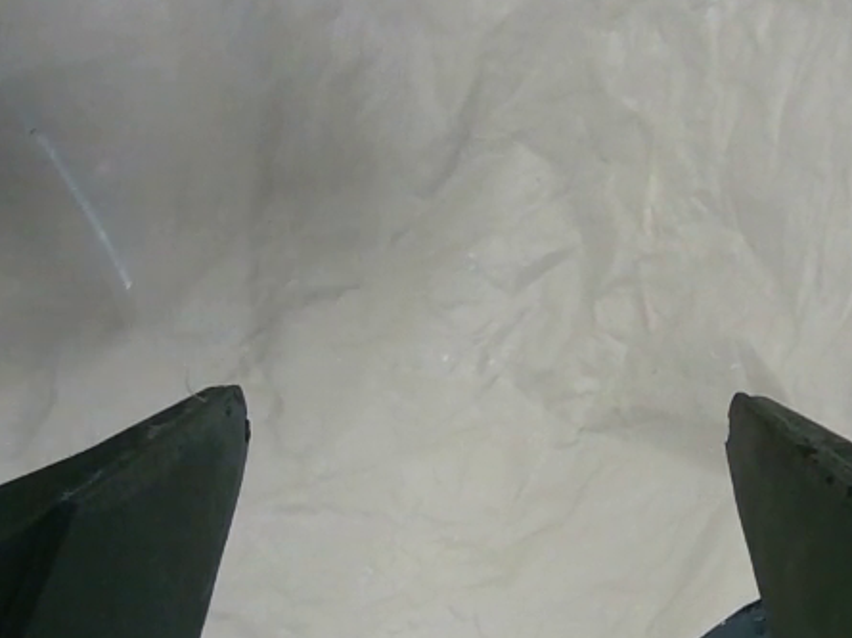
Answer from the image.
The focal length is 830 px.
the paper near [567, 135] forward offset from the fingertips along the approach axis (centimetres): 9.1
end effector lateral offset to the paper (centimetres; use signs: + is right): +2.2
